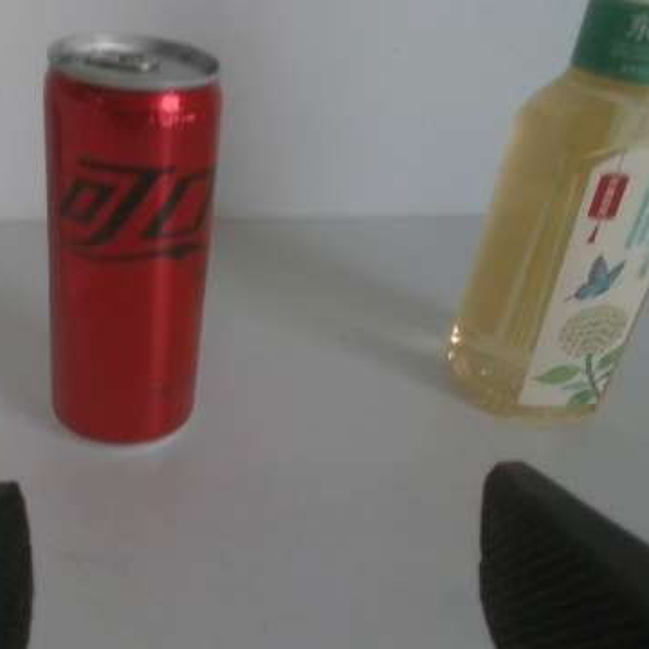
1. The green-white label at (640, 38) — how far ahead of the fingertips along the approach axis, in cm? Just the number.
19.7
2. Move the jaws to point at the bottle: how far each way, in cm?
right 13.0 and up 1.8
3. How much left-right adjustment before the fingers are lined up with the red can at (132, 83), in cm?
left 3.4
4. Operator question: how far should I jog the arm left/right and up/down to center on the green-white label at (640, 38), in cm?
right 13.6 and up 6.3
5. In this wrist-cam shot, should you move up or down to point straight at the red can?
up
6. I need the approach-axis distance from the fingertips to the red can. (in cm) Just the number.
15.4
